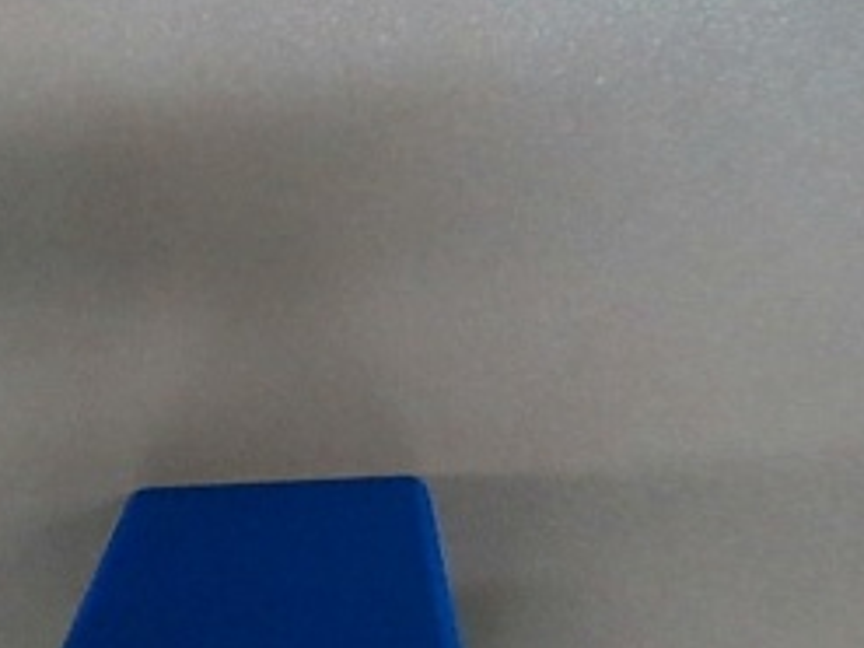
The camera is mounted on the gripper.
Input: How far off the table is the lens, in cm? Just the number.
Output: 19.6
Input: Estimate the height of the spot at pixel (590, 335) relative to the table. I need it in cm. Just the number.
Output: 0.0
